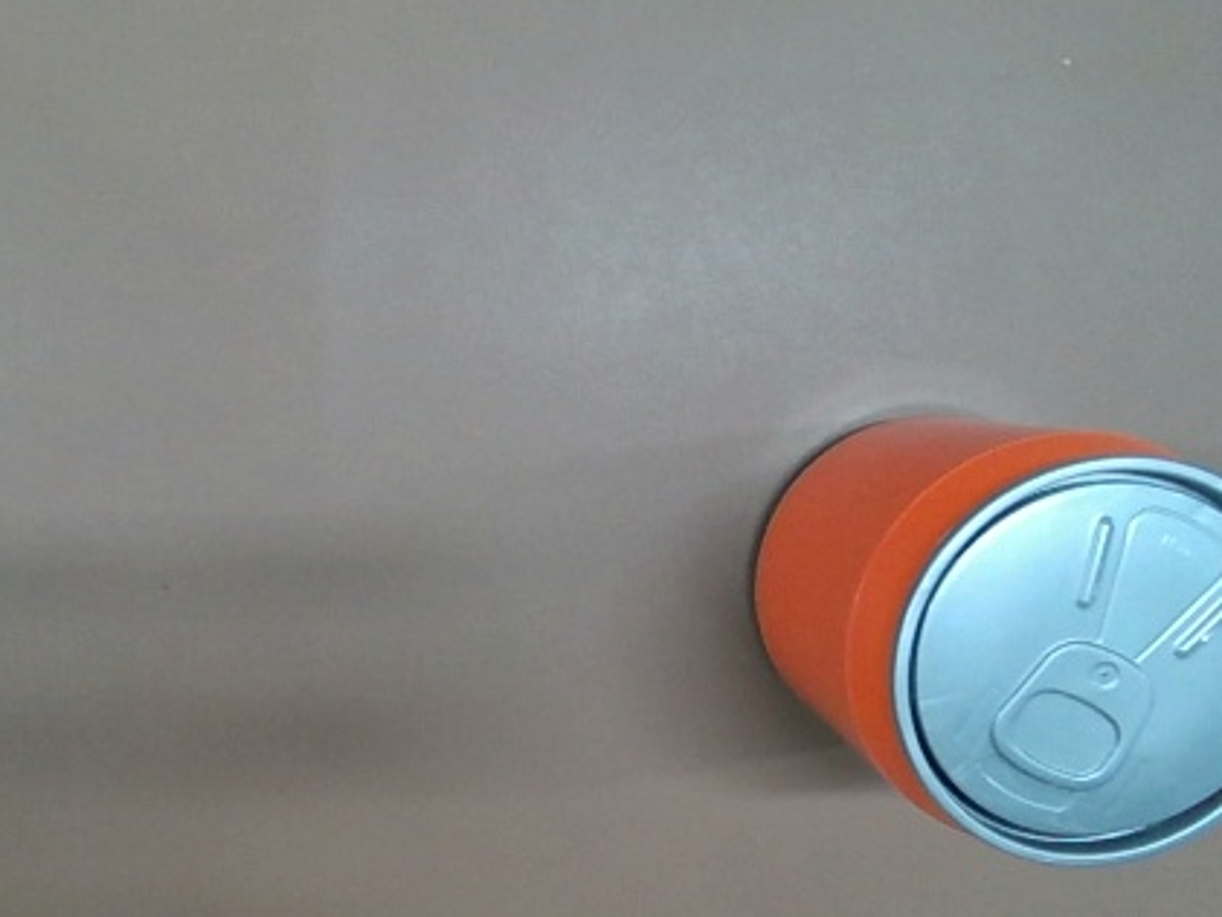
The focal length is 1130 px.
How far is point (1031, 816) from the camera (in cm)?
46.3
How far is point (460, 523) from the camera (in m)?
0.643
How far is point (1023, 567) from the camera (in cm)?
44.2
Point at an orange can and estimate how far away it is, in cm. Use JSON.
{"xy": [1055, 625], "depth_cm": 44.5}
